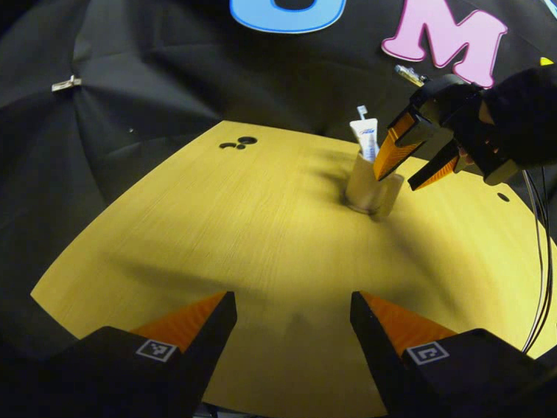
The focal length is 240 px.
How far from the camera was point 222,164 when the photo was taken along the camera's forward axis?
1.647 feet

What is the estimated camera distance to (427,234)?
1.229 feet

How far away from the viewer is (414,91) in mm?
475

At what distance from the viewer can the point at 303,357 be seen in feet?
0.687

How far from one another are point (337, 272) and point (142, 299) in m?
0.265

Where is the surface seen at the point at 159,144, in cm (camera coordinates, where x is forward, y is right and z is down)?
(66.5, -38.7, -22.5)

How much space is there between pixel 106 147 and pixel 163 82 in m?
0.283

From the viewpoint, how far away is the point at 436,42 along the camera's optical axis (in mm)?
340

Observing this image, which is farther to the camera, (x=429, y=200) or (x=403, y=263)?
(x=429, y=200)

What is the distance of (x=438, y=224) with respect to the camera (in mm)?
399

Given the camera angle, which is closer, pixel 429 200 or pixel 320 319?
pixel 320 319

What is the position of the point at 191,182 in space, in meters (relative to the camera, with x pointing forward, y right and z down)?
(0.443, -0.172, -0.057)

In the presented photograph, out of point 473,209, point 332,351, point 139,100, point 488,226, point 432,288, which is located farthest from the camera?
point 139,100

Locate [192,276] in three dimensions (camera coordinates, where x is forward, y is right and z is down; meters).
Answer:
(0.284, -0.113, 0.101)

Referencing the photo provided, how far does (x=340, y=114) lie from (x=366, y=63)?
188 millimetres

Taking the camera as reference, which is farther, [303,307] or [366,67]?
[366,67]

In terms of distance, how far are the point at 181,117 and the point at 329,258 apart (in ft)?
2.016

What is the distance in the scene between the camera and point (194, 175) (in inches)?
18.21

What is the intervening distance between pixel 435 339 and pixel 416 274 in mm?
265

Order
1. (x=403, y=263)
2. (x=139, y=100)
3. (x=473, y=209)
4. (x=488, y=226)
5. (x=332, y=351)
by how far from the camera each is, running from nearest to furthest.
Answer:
(x=332, y=351)
(x=403, y=263)
(x=488, y=226)
(x=473, y=209)
(x=139, y=100)

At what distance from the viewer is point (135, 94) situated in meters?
0.515

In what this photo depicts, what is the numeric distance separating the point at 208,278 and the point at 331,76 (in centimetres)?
57.6

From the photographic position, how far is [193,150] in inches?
21.42
